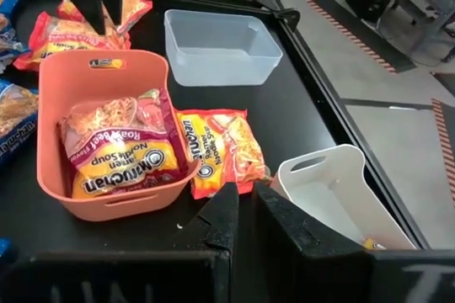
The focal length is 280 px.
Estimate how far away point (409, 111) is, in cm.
226.9
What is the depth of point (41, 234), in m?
0.270
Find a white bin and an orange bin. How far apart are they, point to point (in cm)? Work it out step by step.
White bin: at (325, 188), depth ≈ 39.0 cm
Orange bin: at (75, 83), depth ≈ 31.7 cm
Offset in the image plane ≈ 34.2 cm
Depth offset = 39.0 − 31.7 = 7.3 cm
Total distance = √(offset in the image plane² + depth offset²) = √(34.2² + 7.3²) = 35.0 cm
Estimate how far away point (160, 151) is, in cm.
29.5
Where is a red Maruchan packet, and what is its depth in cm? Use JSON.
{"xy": [60, 34], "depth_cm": 39.5}
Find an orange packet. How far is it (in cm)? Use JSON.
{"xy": [222, 144], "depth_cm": 35.2}
